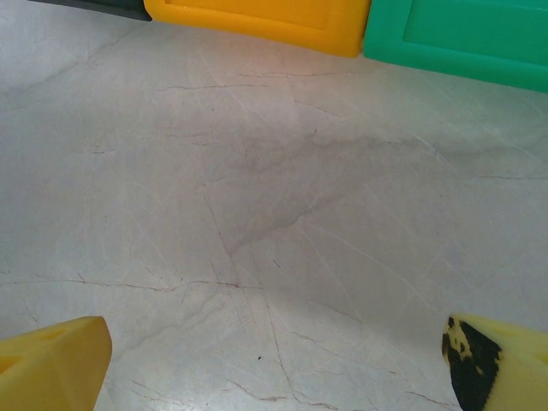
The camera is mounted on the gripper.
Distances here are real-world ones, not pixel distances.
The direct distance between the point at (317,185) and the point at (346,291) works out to 0.053 metres.
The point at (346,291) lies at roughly 0.154 metres from the camera.
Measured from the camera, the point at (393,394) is 0.140 metres away.
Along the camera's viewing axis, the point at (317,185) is 0.169 metres out.
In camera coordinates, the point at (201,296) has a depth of 0.173 metres.
